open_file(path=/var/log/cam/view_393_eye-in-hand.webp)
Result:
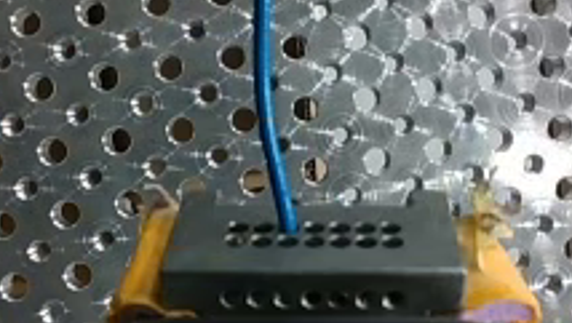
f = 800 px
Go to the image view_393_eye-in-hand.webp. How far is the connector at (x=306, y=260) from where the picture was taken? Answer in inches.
4.2 inches
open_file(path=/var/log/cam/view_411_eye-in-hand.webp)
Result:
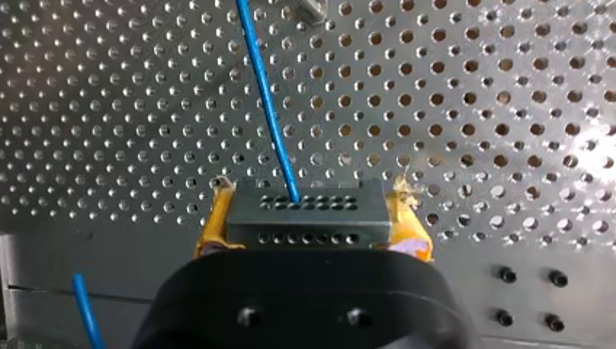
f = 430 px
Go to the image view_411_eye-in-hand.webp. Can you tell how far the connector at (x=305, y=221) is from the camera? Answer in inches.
4.2 inches
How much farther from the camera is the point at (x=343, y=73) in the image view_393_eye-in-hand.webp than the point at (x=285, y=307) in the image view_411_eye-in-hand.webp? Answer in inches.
7.2 inches
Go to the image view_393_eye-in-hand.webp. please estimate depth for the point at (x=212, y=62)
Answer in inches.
10.0 inches
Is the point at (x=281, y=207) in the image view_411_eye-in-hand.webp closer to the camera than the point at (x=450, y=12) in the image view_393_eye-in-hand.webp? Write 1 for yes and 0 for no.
1
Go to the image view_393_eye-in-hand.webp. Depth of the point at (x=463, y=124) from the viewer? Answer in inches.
10.1 inches
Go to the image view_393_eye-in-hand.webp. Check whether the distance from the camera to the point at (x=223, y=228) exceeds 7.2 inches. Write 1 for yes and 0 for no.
0
